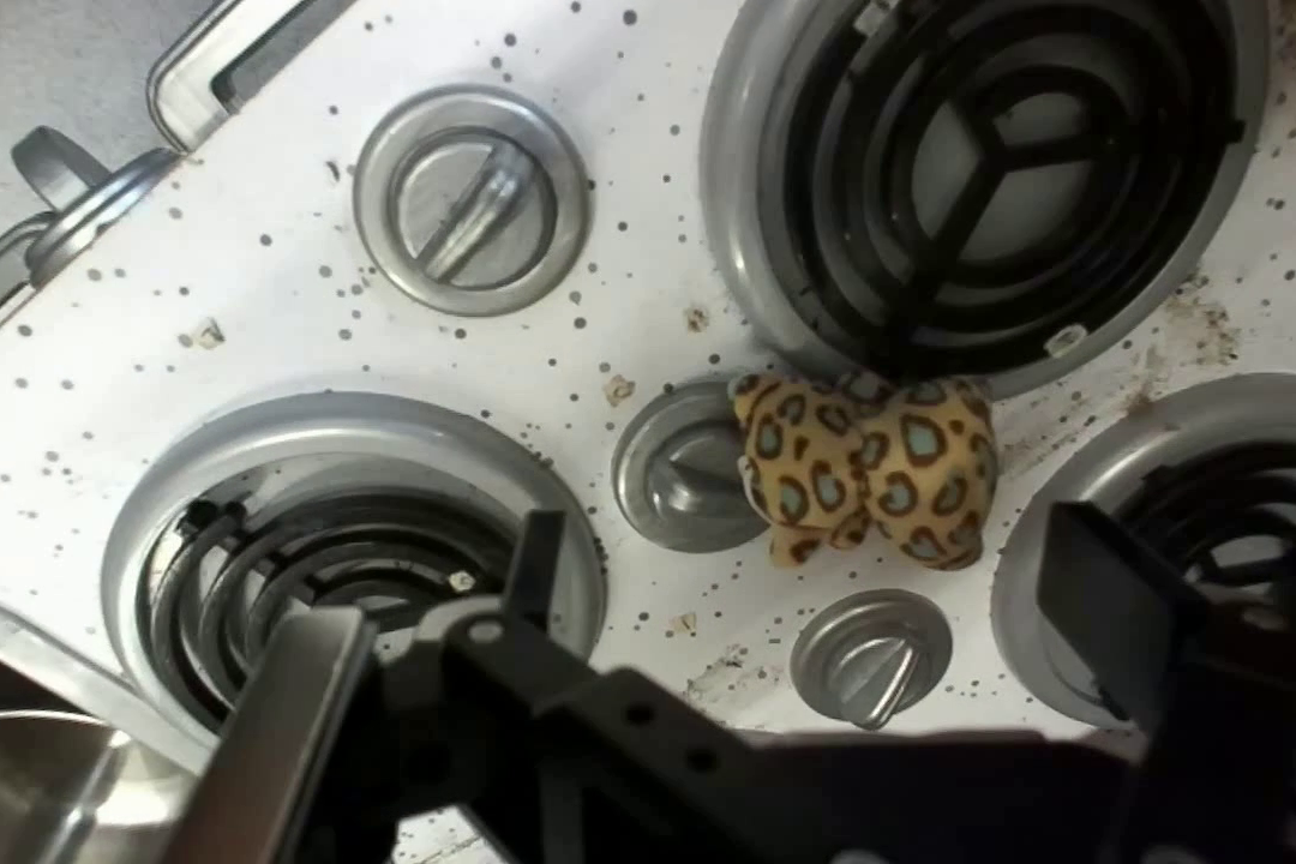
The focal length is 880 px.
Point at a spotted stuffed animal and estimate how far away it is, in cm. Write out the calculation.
Position in the image: (868, 454)
Endpoints: (740, 468), (997, 474)
Apparent size = sqrt((997 - 740)^2 + (474 - 468)^2) = 257 px
Physical size ≈ 6.0 cm
Depth = focal length * physical size / apparent size = 880 * 6.0 / 257 = 20.5 cm
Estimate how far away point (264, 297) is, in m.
0.208
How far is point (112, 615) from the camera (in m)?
0.236
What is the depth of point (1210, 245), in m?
0.233
